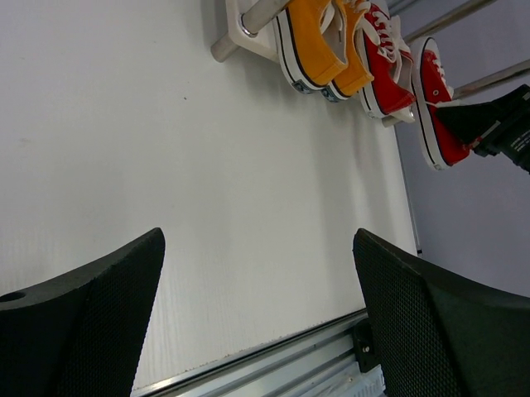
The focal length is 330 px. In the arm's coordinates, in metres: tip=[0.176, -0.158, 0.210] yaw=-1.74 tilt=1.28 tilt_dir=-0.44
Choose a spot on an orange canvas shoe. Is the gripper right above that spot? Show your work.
Orange canvas shoe: at (310, 28)
Going straight down, the gripper lands at: (112, 270)
Offset right in the image ≈ 0.149 m
Offset up in the image ≈ 0.282 m
Image right, in the arm's axes = (cos(yaw), sin(yaw)) = (cos(-1.74), sin(-1.74)) = (-0.168, -0.986)
Image up, in the arm's axes = (-sin(yaw), cos(yaw)) = (0.986, -0.168)
Move = offset right * image right + offset up * image up = 0.149 * (-0.168, -0.986) + 0.282 * (0.986, -0.168) = (0.253, -0.194) m
New position = tip + move = (0.176, -0.158) + (0.253, -0.194) = (0.429, -0.352) m
Distance to move = sqrt(0.253^2 + (-0.194)^2) = 0.319 m
Lined up (within 0.02 m)? 0.319 >= 0.02, so no
